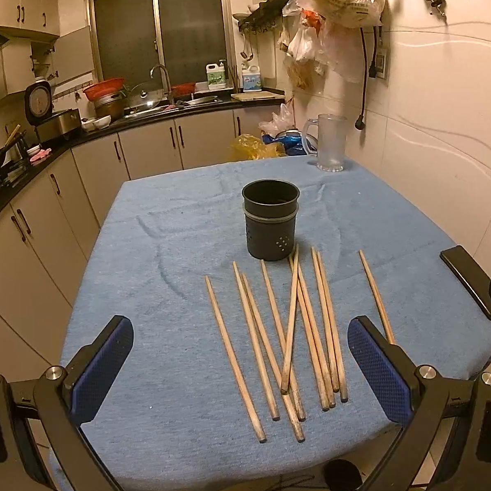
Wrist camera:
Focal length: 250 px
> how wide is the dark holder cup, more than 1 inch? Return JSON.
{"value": true}
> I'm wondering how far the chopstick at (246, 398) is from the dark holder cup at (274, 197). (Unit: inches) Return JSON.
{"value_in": 11.2}
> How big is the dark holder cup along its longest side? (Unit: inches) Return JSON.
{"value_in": 4.9}
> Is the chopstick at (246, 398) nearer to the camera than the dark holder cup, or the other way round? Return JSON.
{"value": "chopstick"}
